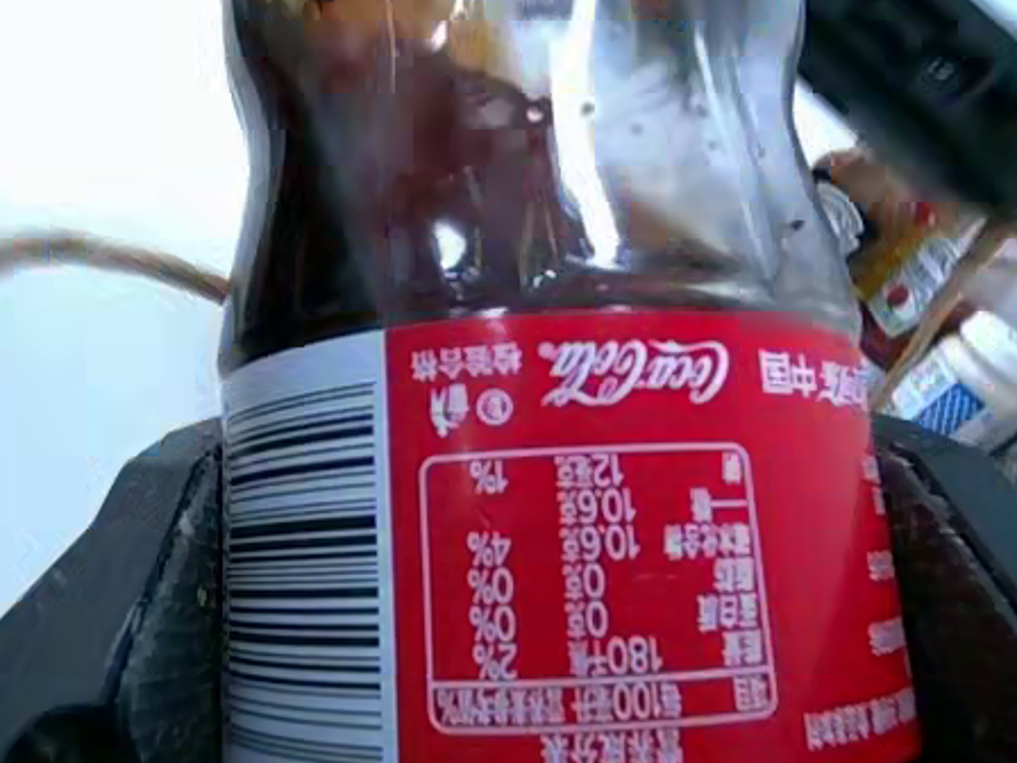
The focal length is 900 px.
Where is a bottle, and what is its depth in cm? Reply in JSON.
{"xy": [568, 630], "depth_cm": 5.9}
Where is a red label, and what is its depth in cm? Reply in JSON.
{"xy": [648, 621], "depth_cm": 6.0}
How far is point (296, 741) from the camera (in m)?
0.065
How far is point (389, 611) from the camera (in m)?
0.062
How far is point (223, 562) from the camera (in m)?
0.077
